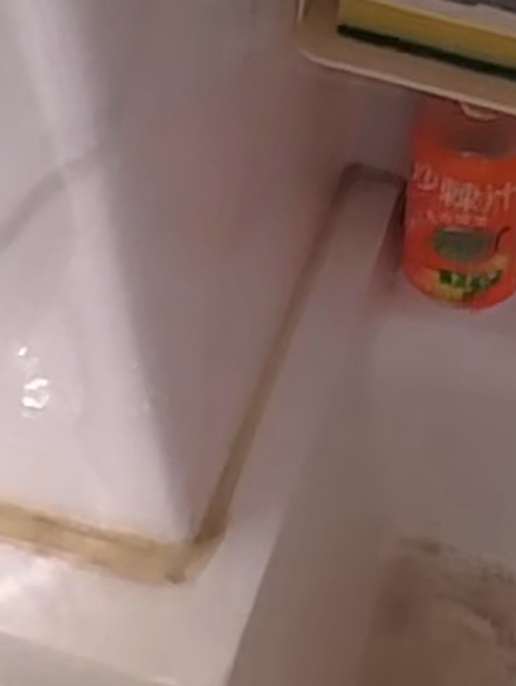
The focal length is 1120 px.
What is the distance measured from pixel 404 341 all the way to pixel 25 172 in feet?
0.900

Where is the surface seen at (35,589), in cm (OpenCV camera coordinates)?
(-8.4, 9.3, 44.1)

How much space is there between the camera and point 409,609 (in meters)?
0.613

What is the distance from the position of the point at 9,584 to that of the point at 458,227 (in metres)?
0.241

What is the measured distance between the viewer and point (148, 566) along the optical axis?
44.8cm

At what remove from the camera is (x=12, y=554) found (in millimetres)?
454

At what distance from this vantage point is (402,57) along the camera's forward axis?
0.408 metres

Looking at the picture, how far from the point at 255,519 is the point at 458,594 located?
0.678 feet

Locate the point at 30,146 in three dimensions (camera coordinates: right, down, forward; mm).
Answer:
(-61, -53, 301)

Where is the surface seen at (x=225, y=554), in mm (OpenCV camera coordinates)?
(-12, 81, 444)

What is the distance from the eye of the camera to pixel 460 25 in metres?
0.382

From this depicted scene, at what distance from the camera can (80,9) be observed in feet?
0.881

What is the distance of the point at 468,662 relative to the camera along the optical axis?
59.7 cm

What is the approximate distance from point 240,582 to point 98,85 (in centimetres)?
22.4

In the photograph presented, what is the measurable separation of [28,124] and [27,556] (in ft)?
0.697

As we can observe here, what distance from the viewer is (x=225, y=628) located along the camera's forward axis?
428 mm

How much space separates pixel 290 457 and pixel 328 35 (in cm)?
17.6

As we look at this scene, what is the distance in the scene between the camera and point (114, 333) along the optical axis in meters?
0.355
